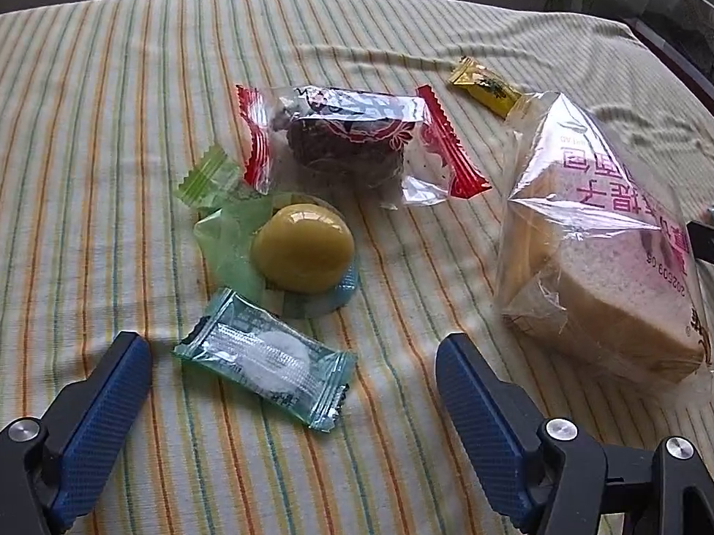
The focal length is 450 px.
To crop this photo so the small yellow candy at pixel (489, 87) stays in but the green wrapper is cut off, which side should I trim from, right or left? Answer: Left
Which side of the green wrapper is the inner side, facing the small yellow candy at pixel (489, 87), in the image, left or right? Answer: Right
